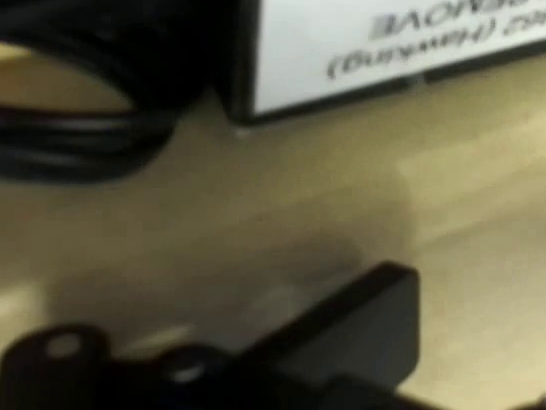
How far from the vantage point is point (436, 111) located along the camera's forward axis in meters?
0.138

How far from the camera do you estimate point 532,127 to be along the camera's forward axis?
14.3 cm

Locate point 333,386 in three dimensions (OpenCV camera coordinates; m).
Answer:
(0.008, 0.024, 0.098)

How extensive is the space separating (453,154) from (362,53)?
0.035 meters

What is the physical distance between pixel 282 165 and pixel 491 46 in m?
0.044

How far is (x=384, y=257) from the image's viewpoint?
5.51 inches

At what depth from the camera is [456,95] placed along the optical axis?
138mm

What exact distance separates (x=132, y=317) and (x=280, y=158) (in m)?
0.036

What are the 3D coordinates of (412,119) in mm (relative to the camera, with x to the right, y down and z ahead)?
(26, -16, 137)

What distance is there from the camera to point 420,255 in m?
0.142

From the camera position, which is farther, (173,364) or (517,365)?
(517,365)

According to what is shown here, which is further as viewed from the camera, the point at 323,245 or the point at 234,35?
the point at 323,245

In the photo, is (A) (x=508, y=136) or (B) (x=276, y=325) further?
(A) (x=508, y=136)

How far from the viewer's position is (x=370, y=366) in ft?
0.311

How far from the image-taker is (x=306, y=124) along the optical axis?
132mm

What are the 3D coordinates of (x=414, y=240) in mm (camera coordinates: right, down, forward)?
(27, 7, 141)

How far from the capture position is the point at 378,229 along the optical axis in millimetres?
139

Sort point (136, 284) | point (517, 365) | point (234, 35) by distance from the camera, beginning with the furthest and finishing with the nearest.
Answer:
point (517, 365) → point (136, 284) → point (234, 35)

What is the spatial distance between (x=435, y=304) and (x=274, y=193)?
0.132ft

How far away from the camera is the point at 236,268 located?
13.3 cm

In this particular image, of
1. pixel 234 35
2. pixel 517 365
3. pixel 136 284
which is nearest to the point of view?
pixel 234 35

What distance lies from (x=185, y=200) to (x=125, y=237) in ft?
0.036

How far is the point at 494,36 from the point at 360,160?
0.033 meters
